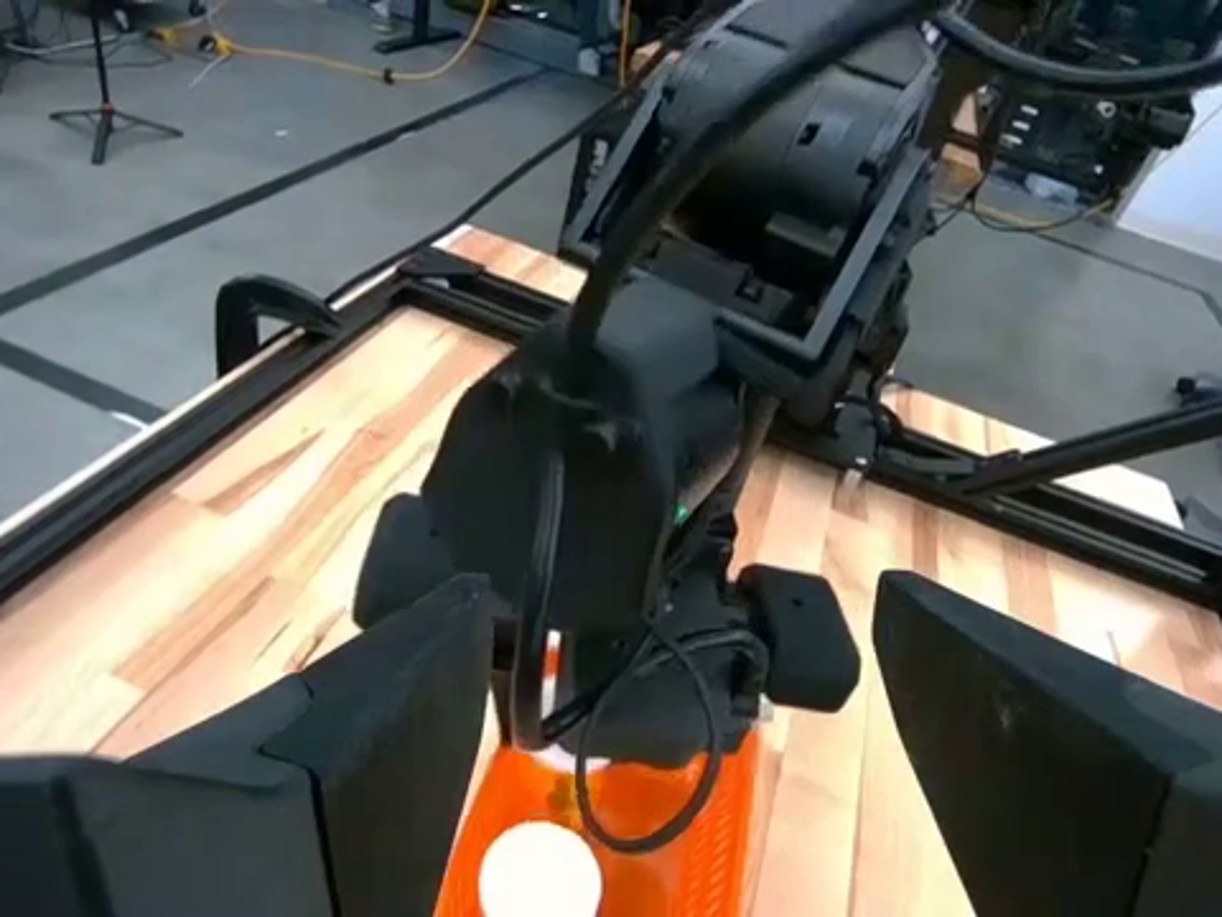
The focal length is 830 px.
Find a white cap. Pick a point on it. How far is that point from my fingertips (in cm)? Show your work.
Where the fingertips would meet: at (693, 610), depth ≈ 11.0 cm
White cap: at (540, 869), depth ≈ 30.4 cm
Forward = object depth - fingertip depth = 30.4 - 11.0 = 19.4 cm
Right of the fingertips ≈ -3.8 cm
Down from the fingertips ≈ 13.1 cm
Total distance = sqrt(forward^2 + right^2 + down^2) = sqrt(19.4^2 + (-3.8)^2 + 13.1^2) = 23.7 cm
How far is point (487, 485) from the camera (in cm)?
19.3
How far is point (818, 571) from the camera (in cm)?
58.0
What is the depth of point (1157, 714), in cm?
6.7
